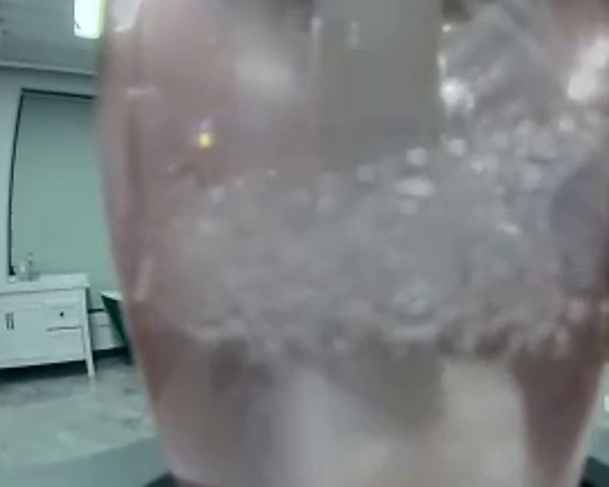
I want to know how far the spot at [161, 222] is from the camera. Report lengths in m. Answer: 0.095 m.
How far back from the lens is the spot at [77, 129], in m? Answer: 3.145 m.
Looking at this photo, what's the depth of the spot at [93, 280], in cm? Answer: 328.0 cm.
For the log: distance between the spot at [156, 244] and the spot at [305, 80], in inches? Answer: 2.4 in.
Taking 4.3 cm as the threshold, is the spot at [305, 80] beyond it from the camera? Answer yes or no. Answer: Yes.
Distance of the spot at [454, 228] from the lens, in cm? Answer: 7.3 cm.
